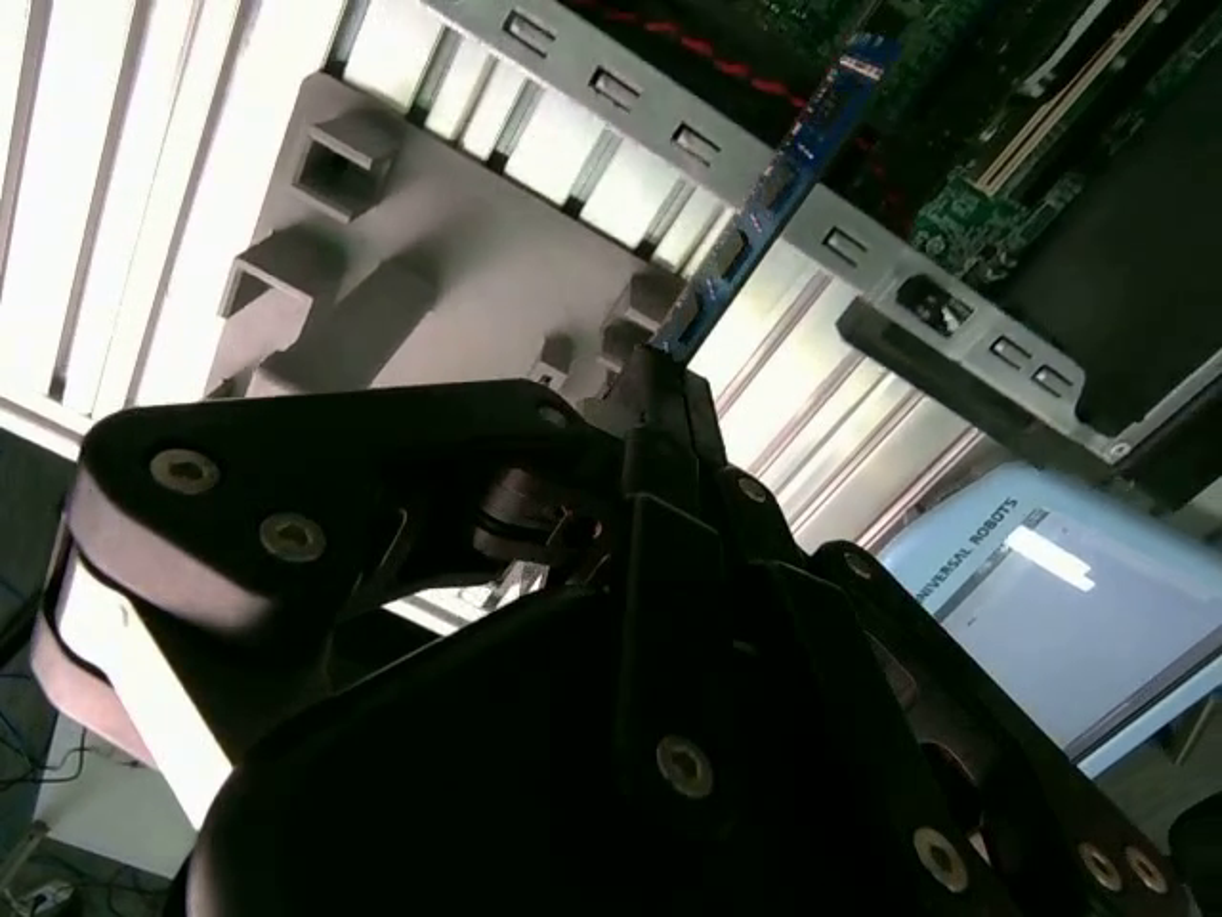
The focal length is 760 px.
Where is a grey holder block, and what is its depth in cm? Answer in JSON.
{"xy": [350, 151], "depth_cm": 30.1}
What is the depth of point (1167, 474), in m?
0.21
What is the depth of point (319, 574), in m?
0.07
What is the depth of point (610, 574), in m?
0.10
